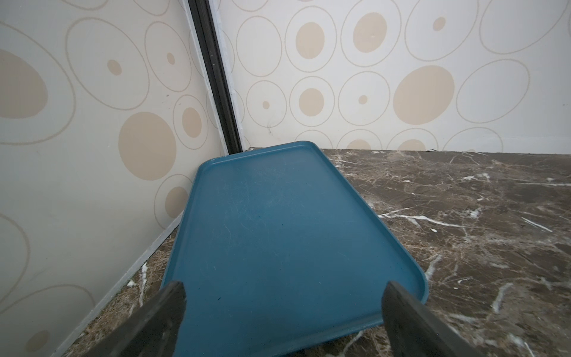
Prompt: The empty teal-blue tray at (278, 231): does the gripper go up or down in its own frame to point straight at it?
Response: down

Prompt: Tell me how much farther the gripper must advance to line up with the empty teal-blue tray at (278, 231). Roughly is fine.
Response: 0.16 metres

